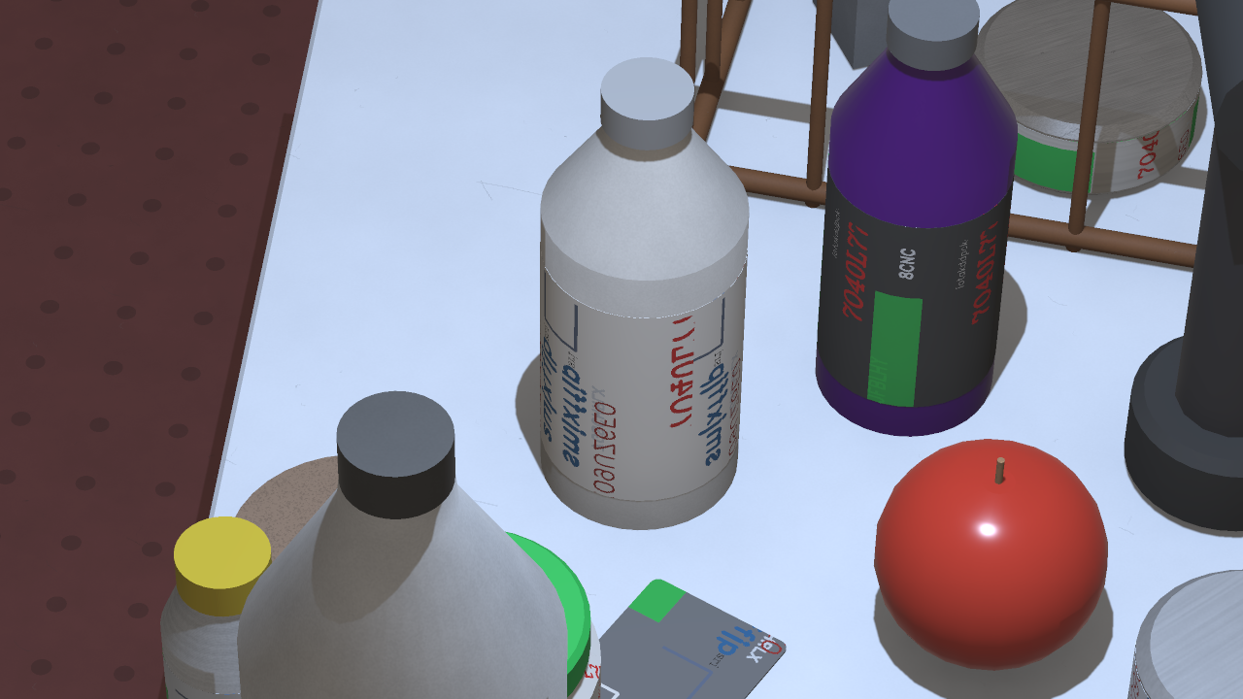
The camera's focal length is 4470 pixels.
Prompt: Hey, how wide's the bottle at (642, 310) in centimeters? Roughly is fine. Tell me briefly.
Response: About 7 centimeters, judging by the image.

